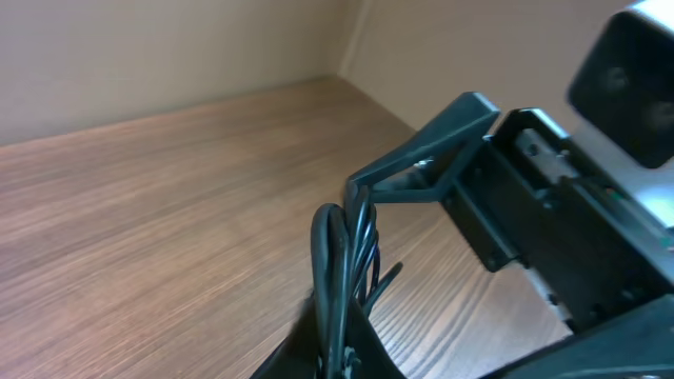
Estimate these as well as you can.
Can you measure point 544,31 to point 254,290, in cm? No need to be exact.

73 cm

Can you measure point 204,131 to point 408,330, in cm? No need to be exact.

51 cm

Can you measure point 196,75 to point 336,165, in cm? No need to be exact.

34 cm

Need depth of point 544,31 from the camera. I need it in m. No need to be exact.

0.68 m

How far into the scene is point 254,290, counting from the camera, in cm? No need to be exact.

47 cm

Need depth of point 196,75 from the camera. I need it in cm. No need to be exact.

68 cm

